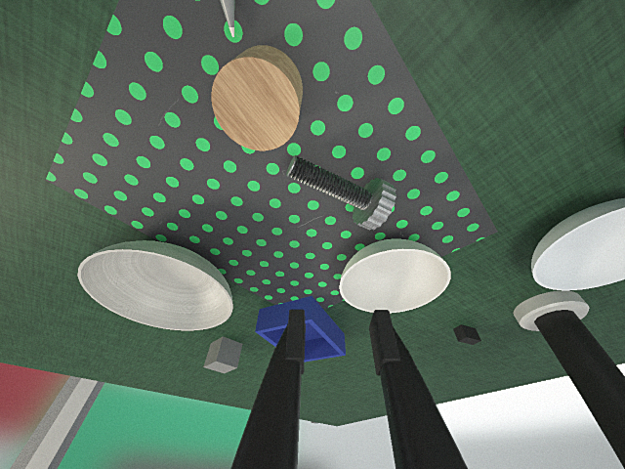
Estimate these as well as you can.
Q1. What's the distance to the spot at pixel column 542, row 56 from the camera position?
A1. 18.0 cm

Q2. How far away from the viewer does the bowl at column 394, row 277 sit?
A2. 34.8 cm

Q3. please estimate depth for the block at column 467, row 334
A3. 43.9 cm

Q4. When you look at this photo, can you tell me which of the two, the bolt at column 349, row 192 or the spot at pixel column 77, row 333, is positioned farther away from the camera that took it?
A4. The spot at pixel column 77, row 333

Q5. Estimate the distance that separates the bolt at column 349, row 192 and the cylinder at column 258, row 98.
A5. 10.6 cm

